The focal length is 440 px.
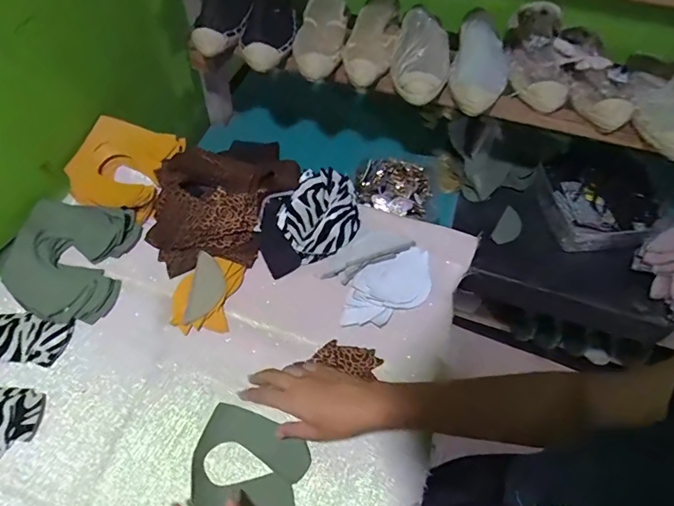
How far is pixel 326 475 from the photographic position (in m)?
0.49

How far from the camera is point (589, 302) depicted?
772 millimetres

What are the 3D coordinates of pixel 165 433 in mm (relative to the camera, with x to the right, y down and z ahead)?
(-199, 209, 497)

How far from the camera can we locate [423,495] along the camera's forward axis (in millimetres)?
499

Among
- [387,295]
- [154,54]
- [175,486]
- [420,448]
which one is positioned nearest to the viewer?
[175,486]

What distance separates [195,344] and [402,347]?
0.27 meters

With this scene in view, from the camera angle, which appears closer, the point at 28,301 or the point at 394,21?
the point at 28,301

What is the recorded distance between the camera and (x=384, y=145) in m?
0.90

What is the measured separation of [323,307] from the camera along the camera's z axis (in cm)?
59.6

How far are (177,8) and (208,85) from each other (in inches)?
5.92

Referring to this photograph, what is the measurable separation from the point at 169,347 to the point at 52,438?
0.522 ft

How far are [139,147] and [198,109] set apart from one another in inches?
9.88

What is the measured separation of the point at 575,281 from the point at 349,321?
446 mm

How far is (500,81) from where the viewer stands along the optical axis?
0.66 m

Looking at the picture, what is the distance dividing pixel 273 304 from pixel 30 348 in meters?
0.31

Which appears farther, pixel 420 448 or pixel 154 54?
pixel 154 54

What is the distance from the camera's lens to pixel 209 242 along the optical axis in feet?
2.01

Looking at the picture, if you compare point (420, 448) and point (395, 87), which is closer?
point (420, 448)

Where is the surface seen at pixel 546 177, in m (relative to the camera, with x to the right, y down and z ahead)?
(0.364, -0.133, 0.792)

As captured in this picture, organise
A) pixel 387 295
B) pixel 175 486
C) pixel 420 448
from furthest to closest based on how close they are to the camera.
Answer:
pixel 387 295
pixel 420 448
pixel 175 486

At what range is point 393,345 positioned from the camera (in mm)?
575

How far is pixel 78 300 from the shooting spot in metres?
0.56

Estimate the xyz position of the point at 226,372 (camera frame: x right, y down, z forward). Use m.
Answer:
(-0.139, 0.149, 0.542)
